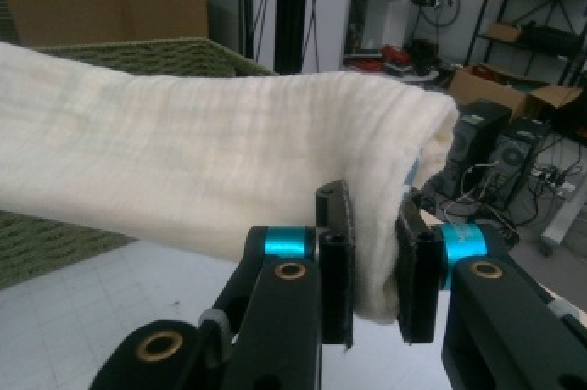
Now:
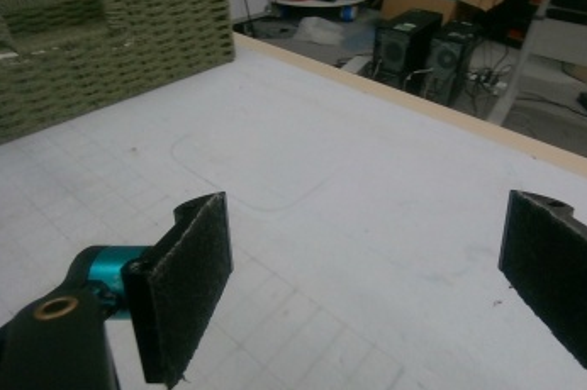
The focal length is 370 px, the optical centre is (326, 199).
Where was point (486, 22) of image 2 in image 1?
[556, 119]
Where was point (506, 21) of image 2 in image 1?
[577, 118]
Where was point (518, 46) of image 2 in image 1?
out of view
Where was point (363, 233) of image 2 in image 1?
out of view
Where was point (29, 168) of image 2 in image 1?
[64, 315]
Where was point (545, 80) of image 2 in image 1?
out of view
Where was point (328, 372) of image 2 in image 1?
out of view
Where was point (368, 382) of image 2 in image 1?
out of view
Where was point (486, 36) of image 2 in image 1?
[553, 130]
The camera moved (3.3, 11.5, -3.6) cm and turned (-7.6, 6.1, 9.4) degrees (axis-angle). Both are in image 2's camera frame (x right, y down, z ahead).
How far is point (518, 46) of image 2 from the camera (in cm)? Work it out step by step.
In image 1: out of view, so can't triangulate
Depth ~ 246.6 cm
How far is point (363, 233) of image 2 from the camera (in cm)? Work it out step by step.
In image 1: out of view, so can't triangulate
Depth ~ 27.4 cm
